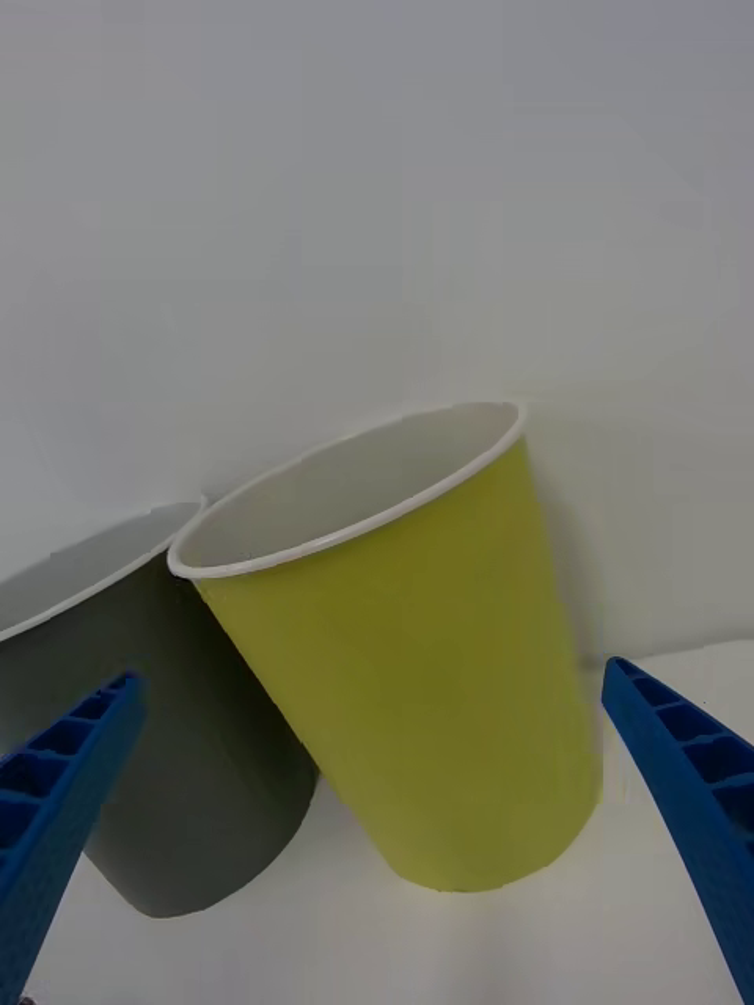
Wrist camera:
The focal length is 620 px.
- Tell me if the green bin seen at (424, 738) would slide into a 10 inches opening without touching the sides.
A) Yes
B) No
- A) Yes
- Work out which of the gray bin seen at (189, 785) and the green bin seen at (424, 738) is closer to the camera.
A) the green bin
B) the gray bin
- A) the green bin
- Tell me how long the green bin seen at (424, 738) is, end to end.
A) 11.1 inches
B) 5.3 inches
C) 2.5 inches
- A) 11.1 inches
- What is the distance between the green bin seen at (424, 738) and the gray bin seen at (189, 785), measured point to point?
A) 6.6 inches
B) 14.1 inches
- A) 6.6 inches
